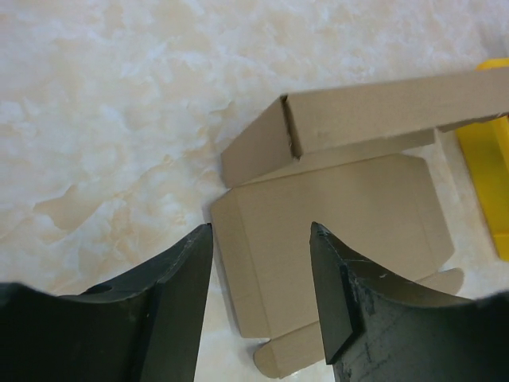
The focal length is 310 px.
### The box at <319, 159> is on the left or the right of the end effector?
Right

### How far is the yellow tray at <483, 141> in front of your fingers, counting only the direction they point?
~7.8 inches

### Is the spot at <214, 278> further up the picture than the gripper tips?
No

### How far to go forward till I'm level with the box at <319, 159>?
~5.6 inches

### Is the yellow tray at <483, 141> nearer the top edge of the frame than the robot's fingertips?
Yes

